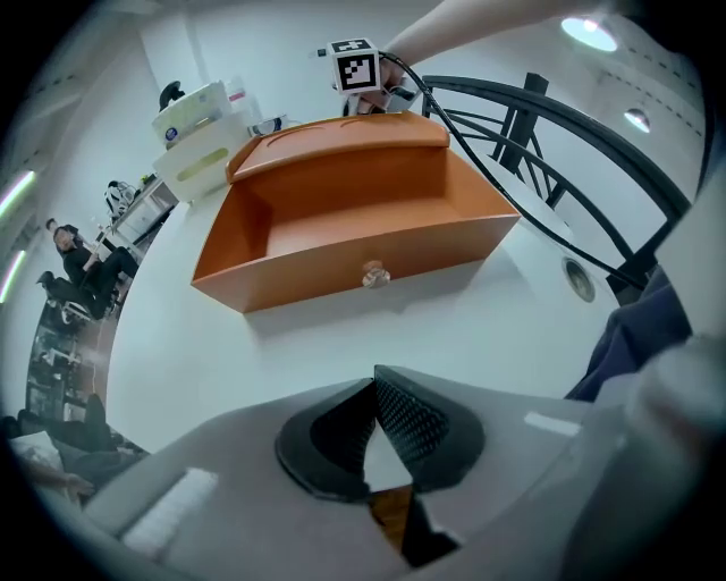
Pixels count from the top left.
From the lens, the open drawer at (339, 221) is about 21 cm away.
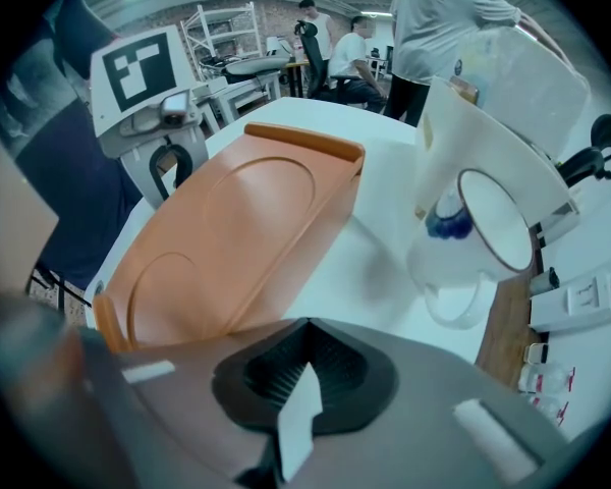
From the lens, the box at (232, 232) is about 9 cm away.
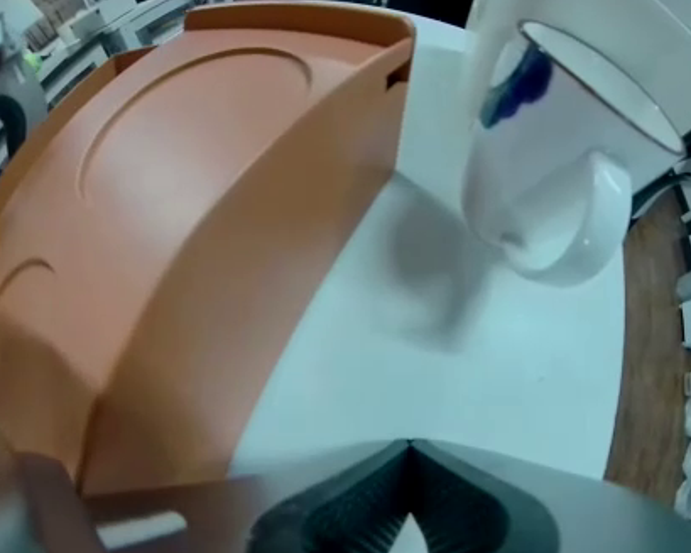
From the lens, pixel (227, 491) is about 11 cm away.
